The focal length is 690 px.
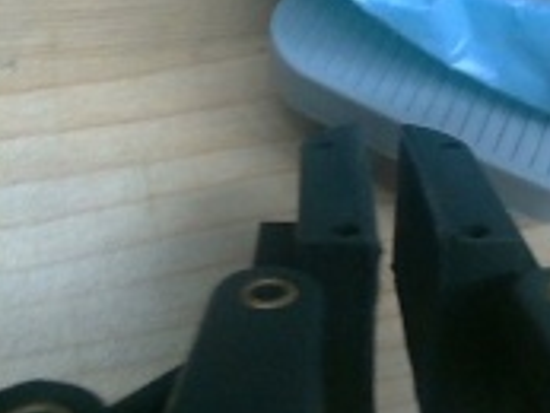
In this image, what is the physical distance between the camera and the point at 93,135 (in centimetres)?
14.4

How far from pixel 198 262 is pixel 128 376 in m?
0.024

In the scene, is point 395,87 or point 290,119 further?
point 290,119

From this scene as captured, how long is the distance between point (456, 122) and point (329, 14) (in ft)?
0.103

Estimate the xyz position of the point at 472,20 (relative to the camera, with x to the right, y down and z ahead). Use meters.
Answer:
(0.034, -0.032, 0.117)

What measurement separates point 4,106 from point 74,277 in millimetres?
42

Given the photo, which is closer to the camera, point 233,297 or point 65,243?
point 233,297

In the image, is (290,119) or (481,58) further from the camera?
(290,119)

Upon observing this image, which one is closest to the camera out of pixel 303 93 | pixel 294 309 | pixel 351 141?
pixel 294 309

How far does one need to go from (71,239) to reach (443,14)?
0.080m

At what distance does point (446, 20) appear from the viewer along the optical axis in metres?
0.116

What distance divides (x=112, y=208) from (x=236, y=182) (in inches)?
0.97

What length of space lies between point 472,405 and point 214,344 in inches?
1.36

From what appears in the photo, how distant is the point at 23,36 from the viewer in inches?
6.03

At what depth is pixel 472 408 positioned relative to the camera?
80 mm

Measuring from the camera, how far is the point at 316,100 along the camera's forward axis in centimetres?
12.3

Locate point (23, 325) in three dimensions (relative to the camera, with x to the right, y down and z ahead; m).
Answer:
(-0.044, 0.021, 0.127)

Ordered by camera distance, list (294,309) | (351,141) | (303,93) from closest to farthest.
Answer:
1. (294,309)
2. (351,141)
3. (303,93)

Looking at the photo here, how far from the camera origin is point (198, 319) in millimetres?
129

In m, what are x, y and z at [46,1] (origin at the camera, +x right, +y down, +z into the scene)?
(-0.052, -0.047, 0.158)

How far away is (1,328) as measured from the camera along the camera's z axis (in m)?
0.126

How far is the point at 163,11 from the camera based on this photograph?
159 millimetres

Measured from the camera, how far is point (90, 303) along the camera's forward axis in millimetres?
129
